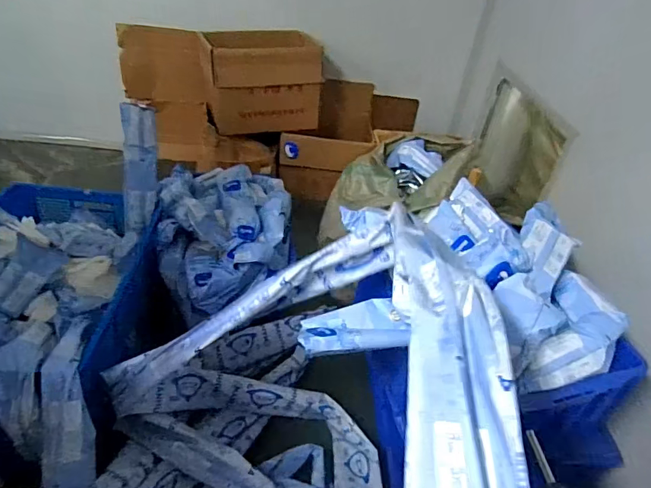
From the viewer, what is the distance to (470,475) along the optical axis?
0.446 meters

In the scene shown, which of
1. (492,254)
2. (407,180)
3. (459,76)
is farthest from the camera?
(459,76)

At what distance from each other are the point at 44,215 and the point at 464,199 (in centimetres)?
135.3

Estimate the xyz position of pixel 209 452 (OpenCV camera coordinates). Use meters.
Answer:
(-0.314, 0.563, 1.232)

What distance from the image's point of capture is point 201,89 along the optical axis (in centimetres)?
229.7

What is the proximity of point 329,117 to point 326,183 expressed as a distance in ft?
1.176

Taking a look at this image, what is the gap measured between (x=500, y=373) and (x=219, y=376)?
1.060 meters

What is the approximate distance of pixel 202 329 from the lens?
1.072m

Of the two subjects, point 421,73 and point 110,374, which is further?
point 421,73

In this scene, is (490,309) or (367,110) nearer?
(490,309)

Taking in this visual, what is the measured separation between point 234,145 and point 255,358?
1.094 m

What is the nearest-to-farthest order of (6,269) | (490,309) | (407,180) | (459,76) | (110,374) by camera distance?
(490,309) < (110,374) < (6,269) < (407,180) < (459,76)

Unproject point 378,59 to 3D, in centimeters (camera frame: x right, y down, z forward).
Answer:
(31.8, -111.7, 276.0)

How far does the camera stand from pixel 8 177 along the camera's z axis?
225.5 cm

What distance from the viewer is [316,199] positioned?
240.5 cm

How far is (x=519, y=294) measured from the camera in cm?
92.0

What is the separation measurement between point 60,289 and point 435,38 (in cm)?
222.7

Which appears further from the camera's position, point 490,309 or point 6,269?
point 6,269

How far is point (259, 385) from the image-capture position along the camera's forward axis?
1.448m

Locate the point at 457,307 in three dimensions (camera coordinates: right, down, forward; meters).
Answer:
(0.166, 0.080, 0.573)

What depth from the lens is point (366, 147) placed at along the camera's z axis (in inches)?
89.42

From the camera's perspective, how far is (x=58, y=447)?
102.7cm

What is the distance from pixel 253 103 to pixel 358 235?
1.630 meters
